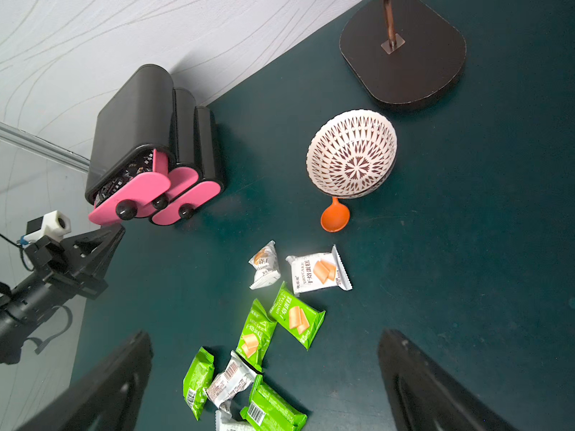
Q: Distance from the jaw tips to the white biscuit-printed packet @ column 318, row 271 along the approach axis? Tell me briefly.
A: 20.1 centimeters forward.
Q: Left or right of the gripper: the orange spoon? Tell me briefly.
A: Going by the photo, right.
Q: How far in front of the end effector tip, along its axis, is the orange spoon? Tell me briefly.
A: Still 24.8 centimeters.
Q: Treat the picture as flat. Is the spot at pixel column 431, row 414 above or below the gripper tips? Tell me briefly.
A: The spot at pixel column 431, row 414 appears below the gripper tips in the picture.
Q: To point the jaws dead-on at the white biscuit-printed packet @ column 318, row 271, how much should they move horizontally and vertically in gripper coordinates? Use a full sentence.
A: It's 8.1 centimeters right and 13.0 centimeters down in the gripper's frame.
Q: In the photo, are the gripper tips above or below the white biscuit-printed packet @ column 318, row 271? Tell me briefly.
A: The gripper tips appear below the white biscuit-printed packet @ column 318, row 271 in the photo.
